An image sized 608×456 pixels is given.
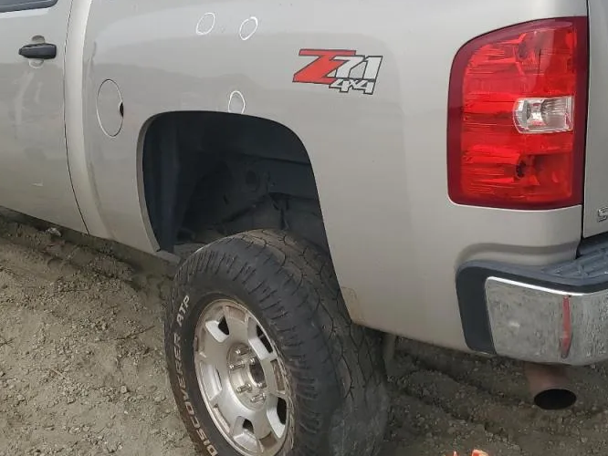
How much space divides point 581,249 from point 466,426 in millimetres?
1223

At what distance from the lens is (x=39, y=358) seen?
3.73 meters

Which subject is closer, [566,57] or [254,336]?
[566,57]

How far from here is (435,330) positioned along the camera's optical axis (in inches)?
82.3

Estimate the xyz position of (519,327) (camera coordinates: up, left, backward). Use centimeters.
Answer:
(-22, -48, -189)

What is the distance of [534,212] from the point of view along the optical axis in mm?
1862

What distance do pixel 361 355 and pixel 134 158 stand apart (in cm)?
104

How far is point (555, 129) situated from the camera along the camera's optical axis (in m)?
1.83

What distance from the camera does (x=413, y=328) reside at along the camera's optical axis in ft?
7.05

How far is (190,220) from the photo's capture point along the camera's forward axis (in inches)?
127

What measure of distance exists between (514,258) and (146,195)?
1.43 metres

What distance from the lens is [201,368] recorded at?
274 centimetres

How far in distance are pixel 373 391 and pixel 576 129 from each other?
3.16 feet

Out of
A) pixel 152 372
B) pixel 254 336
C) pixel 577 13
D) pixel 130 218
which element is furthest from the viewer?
pixel 152 372

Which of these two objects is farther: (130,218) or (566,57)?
(130,218)

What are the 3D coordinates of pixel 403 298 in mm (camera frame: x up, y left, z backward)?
(-174, -246, -2120)

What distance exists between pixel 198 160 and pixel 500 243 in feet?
4.58

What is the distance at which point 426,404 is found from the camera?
3.13 m

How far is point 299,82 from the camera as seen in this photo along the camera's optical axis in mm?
2196

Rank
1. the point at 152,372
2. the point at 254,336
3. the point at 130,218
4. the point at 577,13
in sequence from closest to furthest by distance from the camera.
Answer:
1. the point at 577,13
2. the point at 254,336
3. the point at 130,218
4. the point at 152,372

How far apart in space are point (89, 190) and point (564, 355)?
6.18ft

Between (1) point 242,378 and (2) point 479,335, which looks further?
(1) point 242,378

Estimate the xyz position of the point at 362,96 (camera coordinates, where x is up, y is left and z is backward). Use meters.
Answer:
(0.32, -0.14, -2.04)
